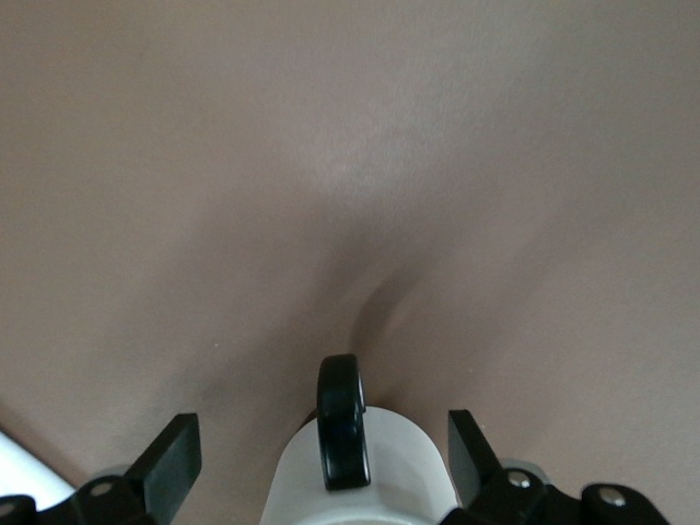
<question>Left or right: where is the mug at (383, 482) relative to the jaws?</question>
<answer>right</answer>
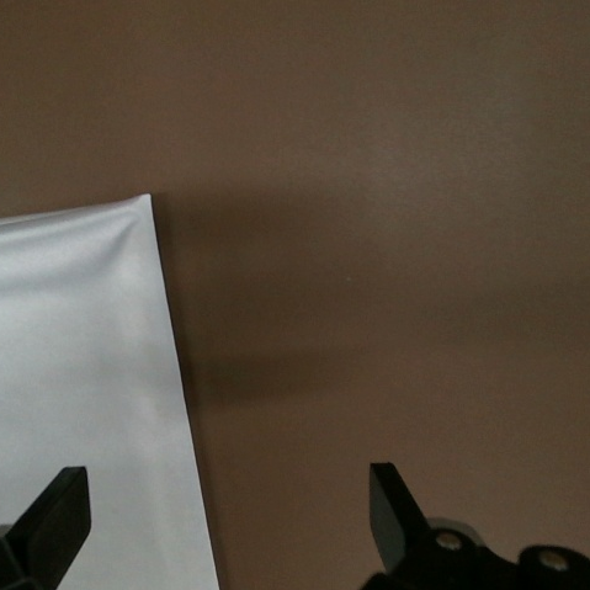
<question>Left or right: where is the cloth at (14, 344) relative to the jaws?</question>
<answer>left</answer>
